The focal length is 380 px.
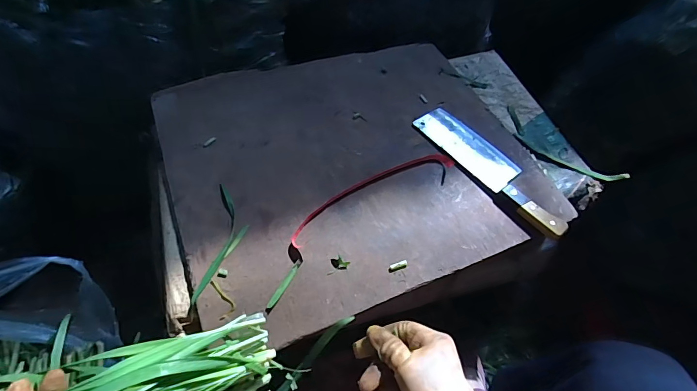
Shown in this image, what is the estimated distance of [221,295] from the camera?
46.0 centimetres

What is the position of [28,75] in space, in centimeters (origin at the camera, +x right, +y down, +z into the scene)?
(-56.2, -21.1, 66.5)

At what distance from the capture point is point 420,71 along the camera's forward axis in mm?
684

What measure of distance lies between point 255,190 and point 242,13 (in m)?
0.38

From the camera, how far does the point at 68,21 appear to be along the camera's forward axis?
622 millimetres

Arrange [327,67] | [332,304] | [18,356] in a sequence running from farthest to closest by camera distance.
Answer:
[327,67]
[18,356]
[332,304]

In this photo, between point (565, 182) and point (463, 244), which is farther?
point (565, 182)

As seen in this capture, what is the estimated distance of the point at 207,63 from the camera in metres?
0.69

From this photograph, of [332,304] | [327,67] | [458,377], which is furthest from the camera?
[327,67]

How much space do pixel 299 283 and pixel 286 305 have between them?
0.100 feet

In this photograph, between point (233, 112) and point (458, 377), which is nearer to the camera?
point (458, 377)

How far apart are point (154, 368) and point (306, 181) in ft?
1.02

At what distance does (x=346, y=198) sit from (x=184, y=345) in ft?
0.92

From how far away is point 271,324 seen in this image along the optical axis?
447mm

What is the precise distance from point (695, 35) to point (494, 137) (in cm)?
39.5

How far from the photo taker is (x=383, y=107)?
0.63 m

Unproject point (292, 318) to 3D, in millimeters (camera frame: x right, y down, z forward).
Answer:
(-67, 147, 452)

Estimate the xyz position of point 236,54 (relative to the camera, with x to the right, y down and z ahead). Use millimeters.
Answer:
(-216, -273, 731)

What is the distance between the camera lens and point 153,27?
25.12 inches

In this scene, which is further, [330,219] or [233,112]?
[233,112]

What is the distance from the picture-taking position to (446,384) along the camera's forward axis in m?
0.33

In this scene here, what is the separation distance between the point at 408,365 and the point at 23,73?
0.79 meters

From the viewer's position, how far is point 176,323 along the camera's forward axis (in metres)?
0.47
